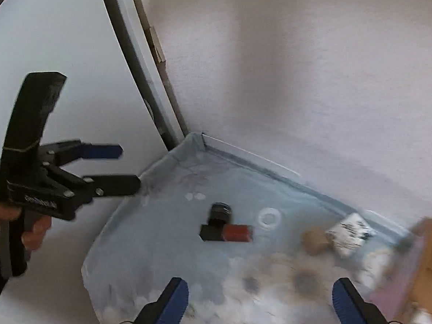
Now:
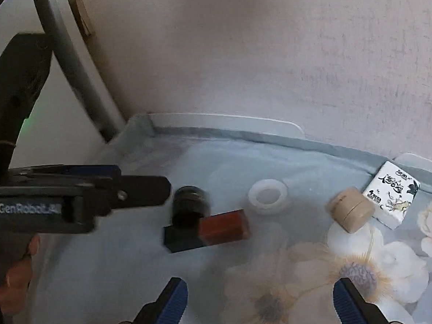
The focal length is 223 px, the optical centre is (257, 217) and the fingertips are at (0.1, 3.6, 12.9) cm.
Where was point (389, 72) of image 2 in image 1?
[362, 156]
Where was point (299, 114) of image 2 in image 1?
[302, 168]
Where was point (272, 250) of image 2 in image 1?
[261, 253]
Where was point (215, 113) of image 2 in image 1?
[248, 151]
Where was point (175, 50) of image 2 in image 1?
[226, 102]
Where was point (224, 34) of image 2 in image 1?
[258, 105]
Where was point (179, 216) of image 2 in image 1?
[213, 220]
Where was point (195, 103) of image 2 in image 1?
[236, 139]
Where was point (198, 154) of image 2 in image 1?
[233, 176]
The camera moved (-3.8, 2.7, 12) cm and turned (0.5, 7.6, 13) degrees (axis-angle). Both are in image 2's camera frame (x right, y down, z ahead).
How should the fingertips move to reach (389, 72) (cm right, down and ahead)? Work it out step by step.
Same point in image 1: (362, 156)
Lens distortion: too large to triangulate
Depth ≈ 12.8 cm
Right of the camera ≈ 10.6 cm
Down from the camera ≈ -11.7 cm
From the fingertips = (right, down, depth) - fingertips = (10.6, -11.7, 12.8) - (0.1, 3.6, 12.9) = (10.5, -15.3, -0.1) cm
Between the fingers? no
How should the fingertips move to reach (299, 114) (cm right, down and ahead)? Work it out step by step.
Same point in image 1: (302, 168)
Lens distortion: too large to triangulate
Depth ≈ 21.0 cm
Right of the camera ≈ 4.3 cm
Down from the camera ≈ -10.7 cm
From the fingertips = (right, down, depth) - fingertips = (4.3, -10.7, 21.0) - (0.1, 3.6, 12.9) = (4.2, -14.3, 8.1) cm
Between the fingers? no
